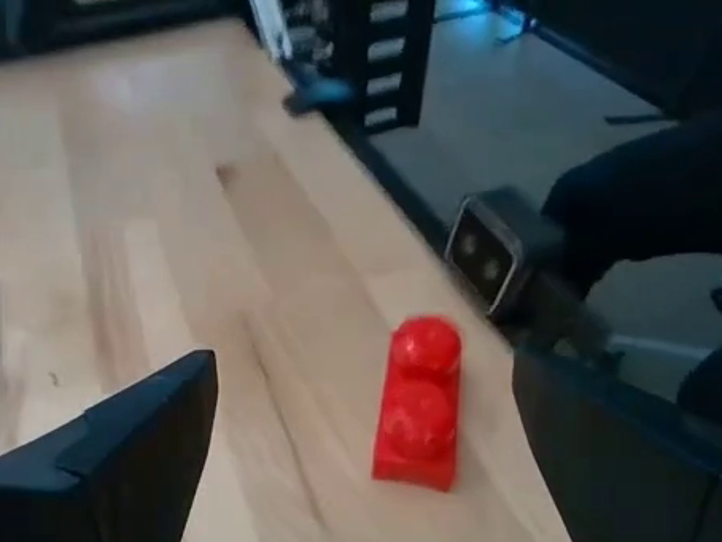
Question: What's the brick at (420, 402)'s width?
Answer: 1.2 in

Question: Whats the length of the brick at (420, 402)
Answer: 2.6 in

